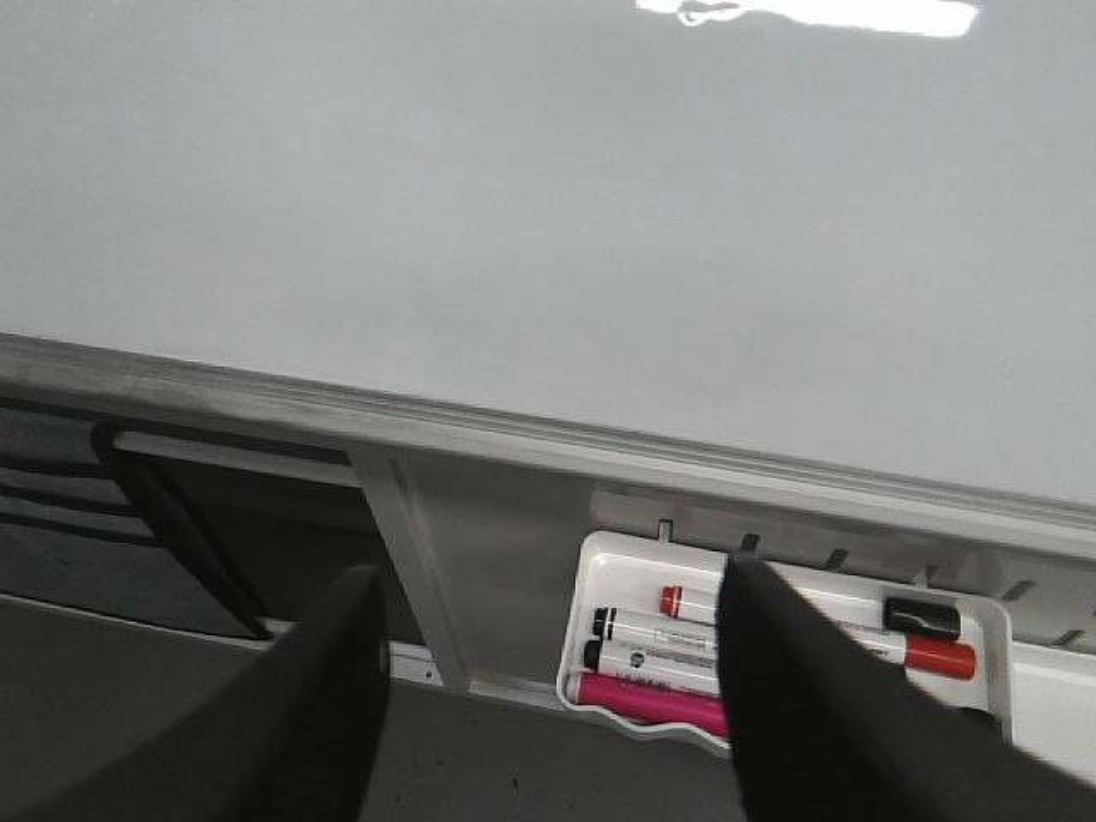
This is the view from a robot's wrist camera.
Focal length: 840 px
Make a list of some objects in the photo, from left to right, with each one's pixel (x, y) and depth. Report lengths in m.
pink marker: [629, 699]; 0.377 m
white plastic tray: [631, 572]; 0.412 m
red marker: [953, 660]; 0.384 m

